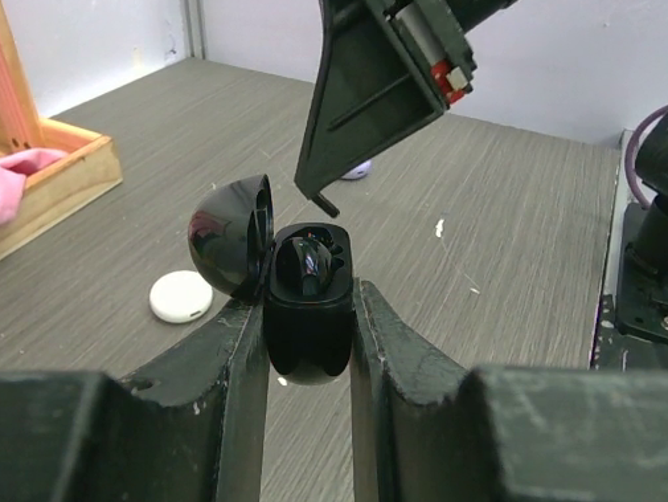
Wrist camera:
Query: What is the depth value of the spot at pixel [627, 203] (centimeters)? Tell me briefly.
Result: It's roughly 56.7 centimetres from the lens.
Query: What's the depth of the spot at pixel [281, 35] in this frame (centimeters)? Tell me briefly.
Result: Estimated at 85.1 centimetres.
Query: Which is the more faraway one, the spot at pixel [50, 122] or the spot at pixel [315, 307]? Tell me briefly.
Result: The spot at pixel [50, 122] is deeper.
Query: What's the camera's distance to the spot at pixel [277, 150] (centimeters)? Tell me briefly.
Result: Close to 63.7 centimetres.
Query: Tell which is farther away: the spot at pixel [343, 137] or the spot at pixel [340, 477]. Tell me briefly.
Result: The spot at pixel [340, 477] is the farther one.
